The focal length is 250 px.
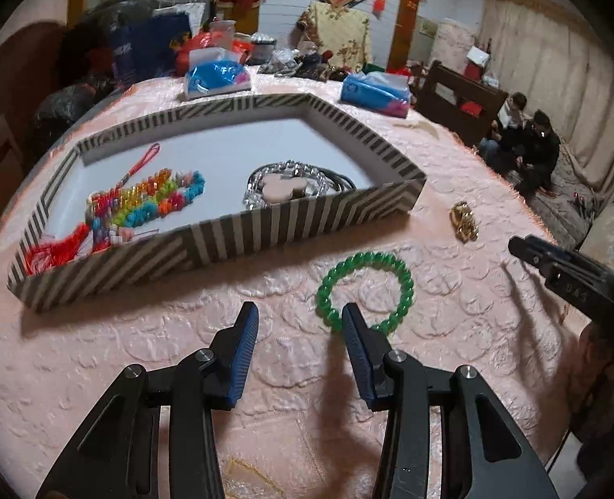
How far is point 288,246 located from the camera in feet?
0.531

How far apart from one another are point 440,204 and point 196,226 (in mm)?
224

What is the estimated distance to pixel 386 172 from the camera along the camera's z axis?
0.706 feet

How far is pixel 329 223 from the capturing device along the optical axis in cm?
16.5

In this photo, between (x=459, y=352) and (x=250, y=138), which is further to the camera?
(x=250, y=138)

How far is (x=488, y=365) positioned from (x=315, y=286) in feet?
0.434

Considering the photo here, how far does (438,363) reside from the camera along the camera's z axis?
119 mm

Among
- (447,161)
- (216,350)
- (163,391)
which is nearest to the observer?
(163,391)

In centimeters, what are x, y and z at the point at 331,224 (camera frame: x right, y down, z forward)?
(1.7, -1.7, 16.7)

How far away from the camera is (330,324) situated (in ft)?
0.430

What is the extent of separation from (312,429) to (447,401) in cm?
6.3

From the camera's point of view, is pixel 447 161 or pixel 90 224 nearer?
pixel 90 224

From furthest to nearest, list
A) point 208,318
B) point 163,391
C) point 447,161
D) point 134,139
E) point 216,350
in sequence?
point 447,161 > point 134,139 > point 208,318 > point 216,350 > point 163,391

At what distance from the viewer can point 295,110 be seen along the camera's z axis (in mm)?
307

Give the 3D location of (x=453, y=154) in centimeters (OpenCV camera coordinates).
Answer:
(24.1, -15.4, 33.0)

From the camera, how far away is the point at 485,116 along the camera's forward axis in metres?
0.588

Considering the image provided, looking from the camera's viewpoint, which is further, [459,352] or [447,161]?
[447,161]

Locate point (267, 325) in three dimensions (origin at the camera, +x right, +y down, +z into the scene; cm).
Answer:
(-2.1, 4.0, 12.6)

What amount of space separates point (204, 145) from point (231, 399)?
0.256 meters

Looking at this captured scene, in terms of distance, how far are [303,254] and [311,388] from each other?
8.4 cm

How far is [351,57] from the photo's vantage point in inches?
89.02

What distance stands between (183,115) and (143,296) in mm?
237

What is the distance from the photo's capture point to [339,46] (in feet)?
6.954
